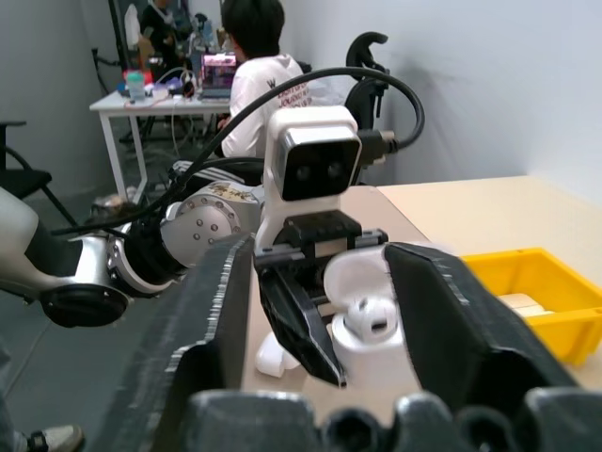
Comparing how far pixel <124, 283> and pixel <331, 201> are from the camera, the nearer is pixel <331, 201>.
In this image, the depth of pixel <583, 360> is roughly 37 cm.
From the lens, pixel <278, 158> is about 19 cm away.
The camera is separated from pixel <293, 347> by 16 cm.
